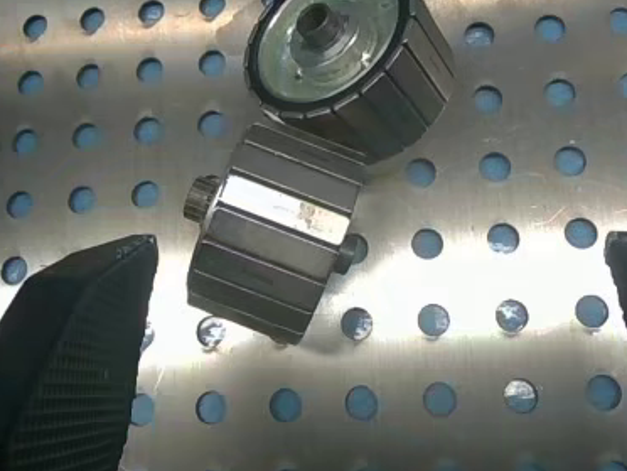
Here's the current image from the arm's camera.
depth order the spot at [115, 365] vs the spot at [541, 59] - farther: spot at [541, 59]
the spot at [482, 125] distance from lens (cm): 18
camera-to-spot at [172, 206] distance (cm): 19
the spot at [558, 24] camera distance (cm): 18
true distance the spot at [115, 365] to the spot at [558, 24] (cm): 15
